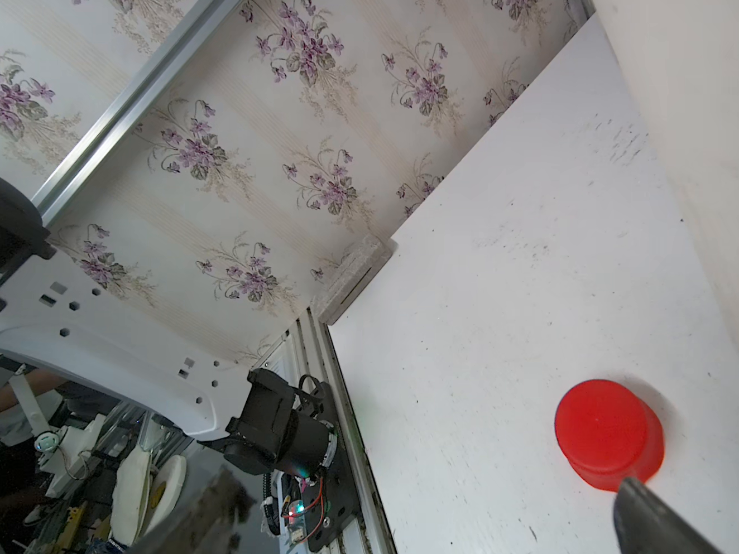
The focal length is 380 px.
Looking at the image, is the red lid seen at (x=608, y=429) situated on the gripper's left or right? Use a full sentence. Relative to the gripper, the red lid seen at (x=608, y=429) is on the right.
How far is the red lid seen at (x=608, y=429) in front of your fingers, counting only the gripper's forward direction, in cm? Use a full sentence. Moving straight along its axis, the tool tip reaches the level of the red lid seen at (x=608, y=429) after 13.3 cm.
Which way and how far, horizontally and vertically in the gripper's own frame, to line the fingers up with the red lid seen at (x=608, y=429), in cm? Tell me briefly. Go 13.0 cm right and 11.5 cm down.
